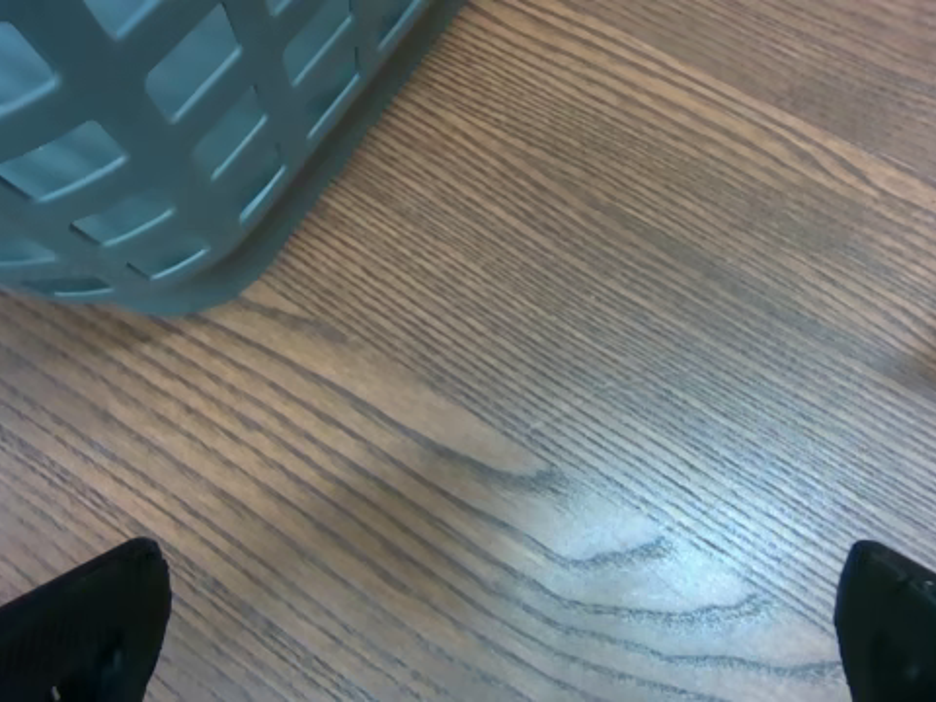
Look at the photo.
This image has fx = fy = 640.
**What's the planar correction from the current tool axis to the basket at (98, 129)?
(A) 3 inches to the right, 2 inches down
(B) 3 inches to the right, 2 inches up
(C) 3 inches to the left, 2 inches down
(D) 3 inches to the left, 2 inches up**
D

**Distance the end effector must still advance to draw even with the basket? A rough figure will do.**
2 inches.

